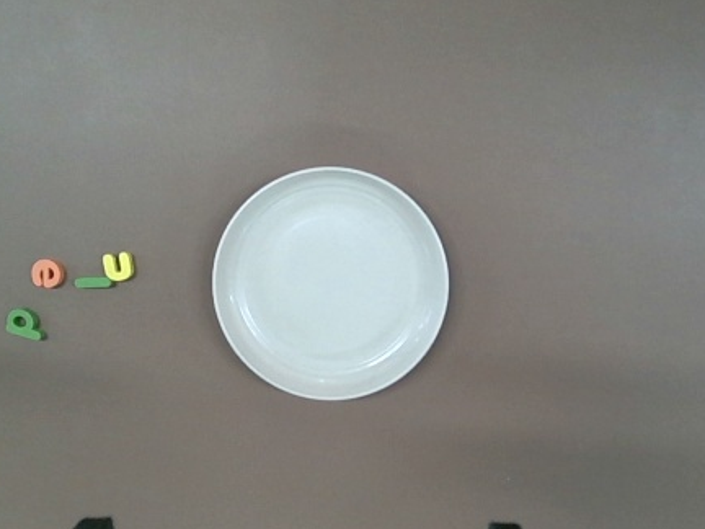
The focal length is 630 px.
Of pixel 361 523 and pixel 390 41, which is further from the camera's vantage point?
pixel 361 523

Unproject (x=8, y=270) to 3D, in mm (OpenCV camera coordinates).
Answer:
(-307, 5, 559)

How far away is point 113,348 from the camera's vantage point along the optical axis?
56.7 cm

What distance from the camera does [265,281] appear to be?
0.56 metres

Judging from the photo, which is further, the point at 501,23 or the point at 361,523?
the point at 361,523

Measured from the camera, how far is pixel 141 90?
1.775ft

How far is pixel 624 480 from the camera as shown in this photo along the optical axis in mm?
574

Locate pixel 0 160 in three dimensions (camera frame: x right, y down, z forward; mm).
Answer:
(-305, -89, 549)

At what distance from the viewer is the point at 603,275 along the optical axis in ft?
1.82

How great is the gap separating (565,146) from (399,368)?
9.31 inches

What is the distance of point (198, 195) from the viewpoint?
1.807ft

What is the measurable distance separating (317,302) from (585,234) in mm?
240

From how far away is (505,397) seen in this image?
567 millimetres

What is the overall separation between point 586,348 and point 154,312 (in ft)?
1.27

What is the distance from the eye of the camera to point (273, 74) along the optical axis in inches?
21.20

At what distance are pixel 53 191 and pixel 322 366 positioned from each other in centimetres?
28.1

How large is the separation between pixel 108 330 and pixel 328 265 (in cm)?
20.8

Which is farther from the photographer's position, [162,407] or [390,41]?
[162,407]

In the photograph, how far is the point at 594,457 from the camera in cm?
57.1

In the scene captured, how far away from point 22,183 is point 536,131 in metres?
0.45

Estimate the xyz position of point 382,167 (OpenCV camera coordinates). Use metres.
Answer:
(0.025, -0.082, 0.546)
